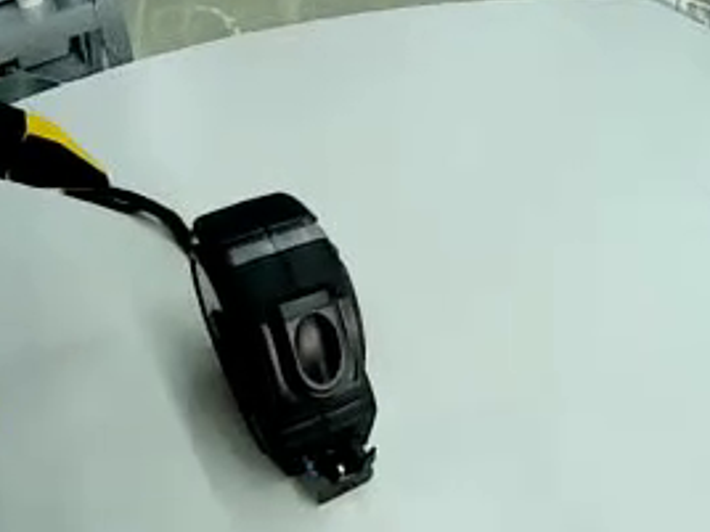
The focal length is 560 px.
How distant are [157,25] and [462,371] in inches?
130.23

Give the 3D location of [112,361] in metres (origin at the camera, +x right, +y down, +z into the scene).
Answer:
(-0.113, 0.045, 0.245)

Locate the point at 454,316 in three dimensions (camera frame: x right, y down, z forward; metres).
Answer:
(0.050, 0.024, 0.277)

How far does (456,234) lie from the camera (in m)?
0.32

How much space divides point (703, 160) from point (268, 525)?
454mm

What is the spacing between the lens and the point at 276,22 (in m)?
2.88

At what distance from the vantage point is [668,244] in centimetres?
33.2

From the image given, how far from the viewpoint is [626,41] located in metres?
0.65

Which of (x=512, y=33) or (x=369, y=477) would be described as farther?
(x=512, y=33)

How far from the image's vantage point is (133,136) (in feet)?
1.32

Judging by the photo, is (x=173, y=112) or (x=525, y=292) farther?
(x=173, y=112)

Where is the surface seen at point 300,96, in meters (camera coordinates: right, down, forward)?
(-0.042, -0.141, 0.451)

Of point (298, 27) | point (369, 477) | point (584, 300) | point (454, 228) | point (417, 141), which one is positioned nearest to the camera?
point (369, 477)

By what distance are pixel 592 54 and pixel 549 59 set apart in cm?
7.9

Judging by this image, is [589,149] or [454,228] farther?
[589,149]

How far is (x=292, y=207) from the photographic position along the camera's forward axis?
0.20 metres

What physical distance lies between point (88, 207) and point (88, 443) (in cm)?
17.8

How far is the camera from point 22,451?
204mm

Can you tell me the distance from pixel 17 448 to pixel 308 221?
0.531 feet

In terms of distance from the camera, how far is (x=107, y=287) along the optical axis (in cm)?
28.2

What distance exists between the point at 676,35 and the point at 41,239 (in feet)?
2.89

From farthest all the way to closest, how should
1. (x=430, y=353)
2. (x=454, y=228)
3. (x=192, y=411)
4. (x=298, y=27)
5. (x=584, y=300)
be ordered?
(x=298, y=27), (x=454, y=228), (x=584, y=300), (x=430, y=353), (x=192, y=411)

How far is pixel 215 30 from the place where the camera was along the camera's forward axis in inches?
111.33
